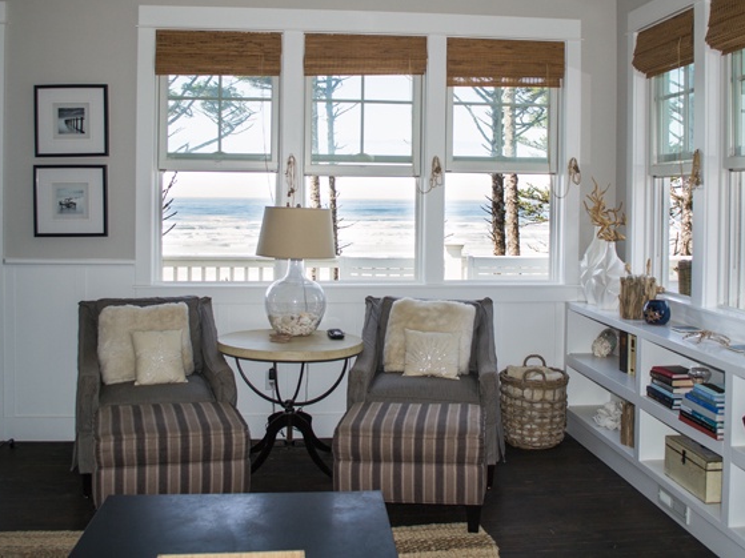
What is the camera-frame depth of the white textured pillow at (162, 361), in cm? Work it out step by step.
Edge pixels: (159, 330), (159, 384)
Physical span across the line of sight ≈ 26.7 cm
Apparent span = 384 - 330 = 54 px
Focal length ≈ 740 px
Distance from the camera = focal length · physical span / apparent span = 740 · 26.7 / 54 = 365.9 cm
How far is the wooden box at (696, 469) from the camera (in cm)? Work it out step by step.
Edge pixels: (666, 436), (720, 503)
Physical span across the line of sight ≈ 37.0 cm
Apparent span = √((720 - 666)² + (503 - 436)²) = 86 px
Distance from the camera = focal length · physical span / apparent span = 740 · 37.0 / 86 = 318.4 cm
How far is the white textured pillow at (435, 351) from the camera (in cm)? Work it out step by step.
Edge pixels: (404, 354), (459, 354)
Physical span across the line of sight ≈ 28.3 cm
Apparent span = 459 - 404 = 55 px
Distance from the camera = focal length · physical span / apparent span = 740 · 28.3 / 55 = 380.8 cm
